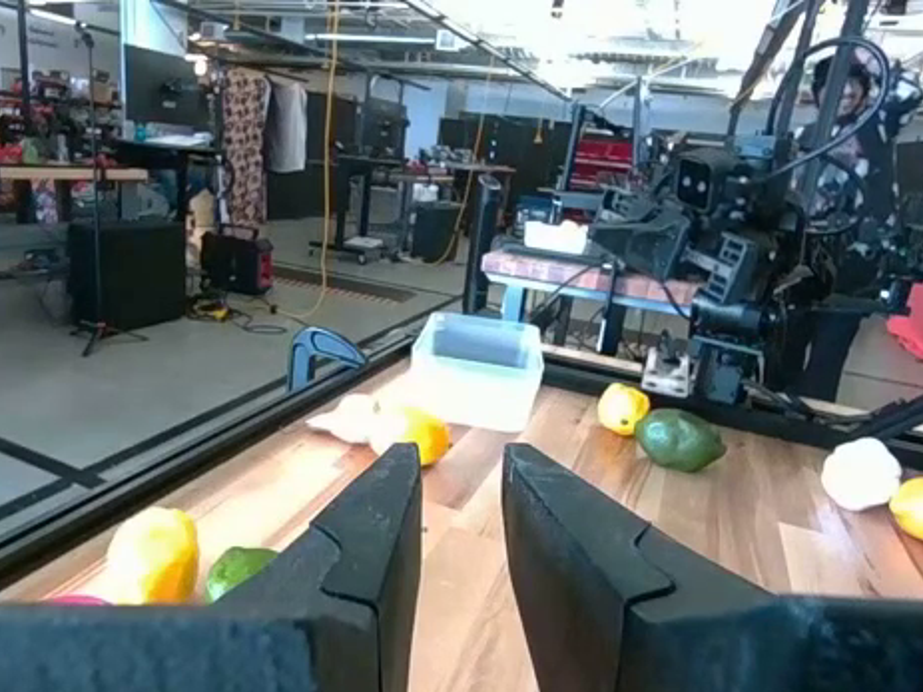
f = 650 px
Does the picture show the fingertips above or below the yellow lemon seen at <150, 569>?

above

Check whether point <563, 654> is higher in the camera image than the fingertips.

no

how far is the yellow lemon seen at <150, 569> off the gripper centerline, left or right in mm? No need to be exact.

139 left

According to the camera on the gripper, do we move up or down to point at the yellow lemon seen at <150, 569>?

down

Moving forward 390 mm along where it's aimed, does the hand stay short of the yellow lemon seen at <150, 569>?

no

